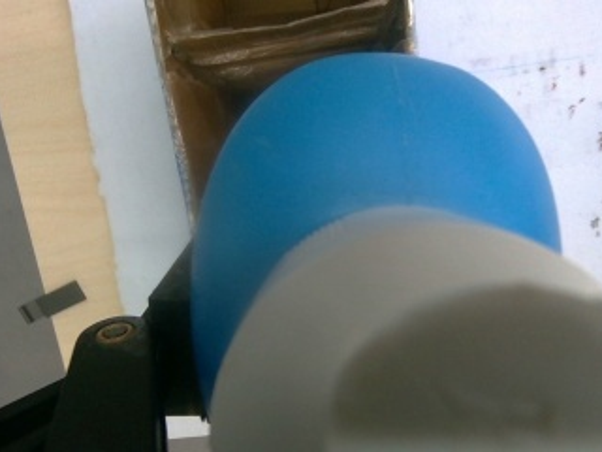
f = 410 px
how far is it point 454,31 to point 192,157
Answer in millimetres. roughly 248 mm
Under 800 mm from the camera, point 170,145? yes
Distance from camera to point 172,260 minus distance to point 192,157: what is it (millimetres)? roughly 178 mm
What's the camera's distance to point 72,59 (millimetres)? roughly 343 mm
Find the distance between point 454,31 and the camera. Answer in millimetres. roughly 318 mm
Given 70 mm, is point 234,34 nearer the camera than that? no
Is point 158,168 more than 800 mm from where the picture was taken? no
